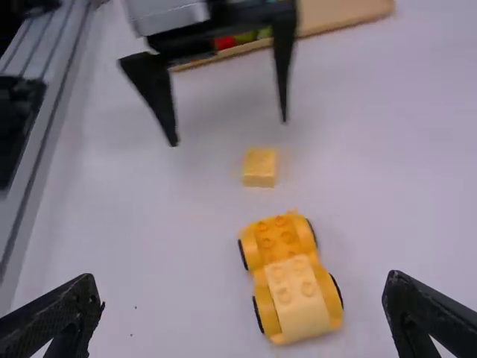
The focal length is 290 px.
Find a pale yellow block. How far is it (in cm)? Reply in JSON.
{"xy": [299, 301], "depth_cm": 19.0}
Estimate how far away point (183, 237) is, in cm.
27.5
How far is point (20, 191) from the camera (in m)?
0.310
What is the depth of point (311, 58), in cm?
40.7
